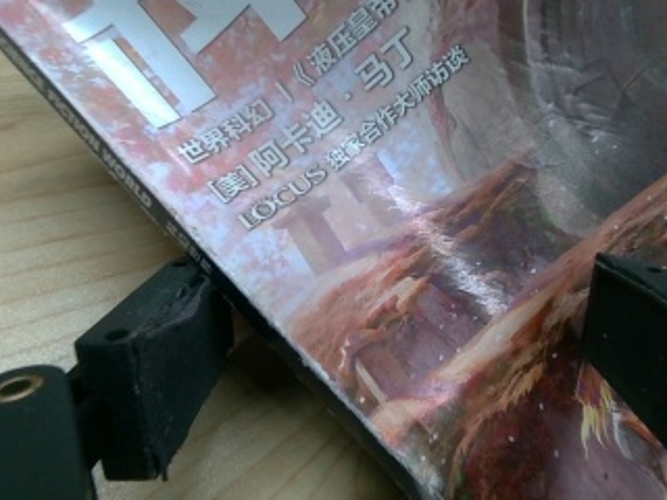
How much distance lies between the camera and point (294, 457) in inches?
3.78

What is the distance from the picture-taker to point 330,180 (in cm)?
9.3

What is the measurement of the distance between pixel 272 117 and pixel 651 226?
0.086 metres

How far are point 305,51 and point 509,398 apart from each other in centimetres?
8.1

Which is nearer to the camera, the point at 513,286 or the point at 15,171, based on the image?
the point at 513,286

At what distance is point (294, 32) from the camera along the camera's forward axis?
93 mm

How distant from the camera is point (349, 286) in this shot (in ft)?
0.285

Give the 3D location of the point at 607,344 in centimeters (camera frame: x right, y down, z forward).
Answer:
(5.1, 1.8, 8.0)

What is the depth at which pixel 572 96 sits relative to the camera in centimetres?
9.8

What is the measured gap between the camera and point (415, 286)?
90mm

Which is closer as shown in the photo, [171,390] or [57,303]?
[171,390]

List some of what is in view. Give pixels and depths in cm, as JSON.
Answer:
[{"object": "cover", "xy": [390, 157], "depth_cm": 9.6}]

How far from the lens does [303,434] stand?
0.099 m

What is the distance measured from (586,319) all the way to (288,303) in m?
0.059

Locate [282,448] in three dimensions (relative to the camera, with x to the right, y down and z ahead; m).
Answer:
(-0.011, 0.042, 0.096)

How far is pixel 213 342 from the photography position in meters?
0.082

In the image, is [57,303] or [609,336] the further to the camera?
[57,303]

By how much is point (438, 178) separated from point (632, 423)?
0.064m
